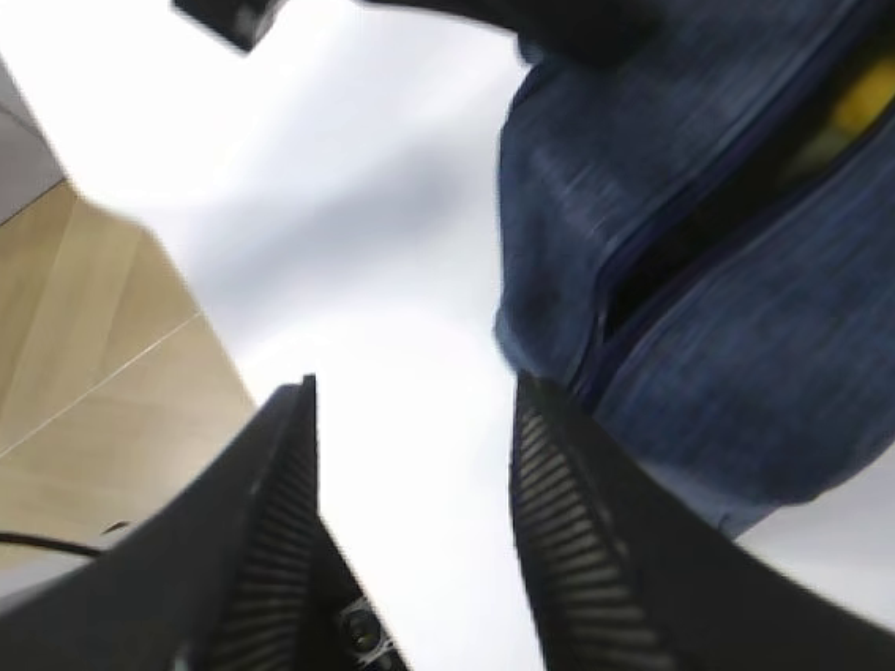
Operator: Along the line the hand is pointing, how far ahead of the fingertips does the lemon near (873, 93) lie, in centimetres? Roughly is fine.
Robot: Approximately 6 cm.
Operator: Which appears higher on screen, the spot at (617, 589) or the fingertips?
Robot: The fingertips.
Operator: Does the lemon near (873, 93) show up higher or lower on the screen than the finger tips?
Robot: Higher.
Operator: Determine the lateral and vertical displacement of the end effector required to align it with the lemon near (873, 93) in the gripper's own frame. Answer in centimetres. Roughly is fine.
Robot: Right by 10 cm, then up by 4 cm.
